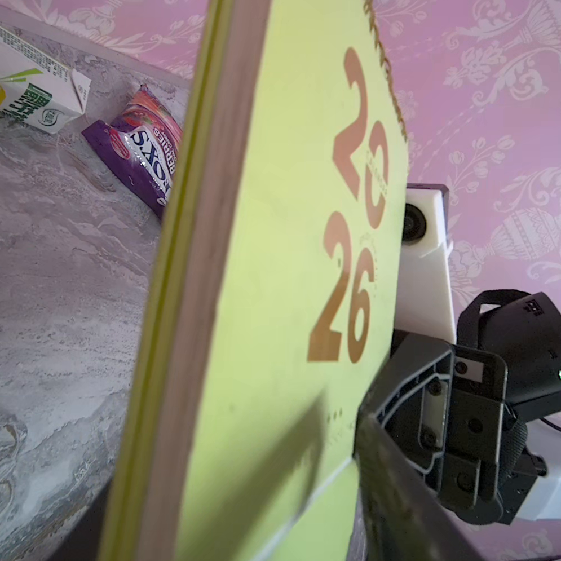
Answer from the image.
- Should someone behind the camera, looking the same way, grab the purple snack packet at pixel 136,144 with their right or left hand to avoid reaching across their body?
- left
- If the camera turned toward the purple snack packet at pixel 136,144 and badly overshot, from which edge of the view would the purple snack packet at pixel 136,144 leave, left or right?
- right
